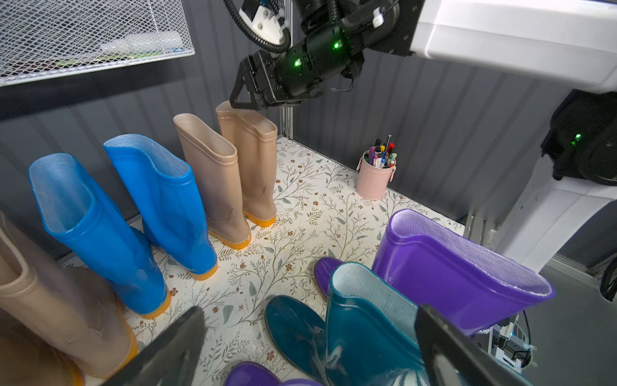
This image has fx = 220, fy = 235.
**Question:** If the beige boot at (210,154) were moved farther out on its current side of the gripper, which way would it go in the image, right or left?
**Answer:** Left

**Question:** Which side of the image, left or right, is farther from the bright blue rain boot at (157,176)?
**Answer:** Right

